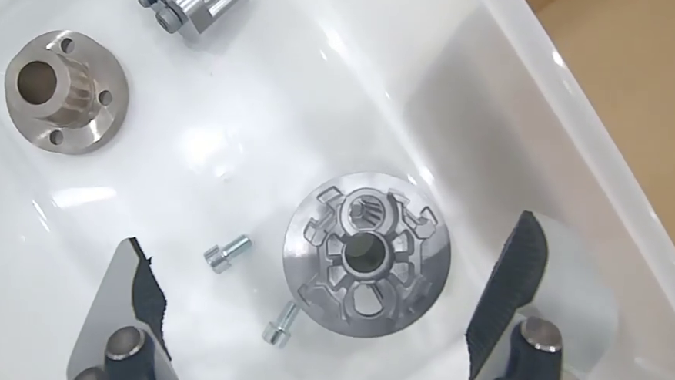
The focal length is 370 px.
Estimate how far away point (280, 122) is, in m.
0.18
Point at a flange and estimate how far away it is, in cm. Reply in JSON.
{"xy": [66, 92], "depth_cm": 15.5}
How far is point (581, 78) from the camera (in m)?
0.20
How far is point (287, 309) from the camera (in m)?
0.19
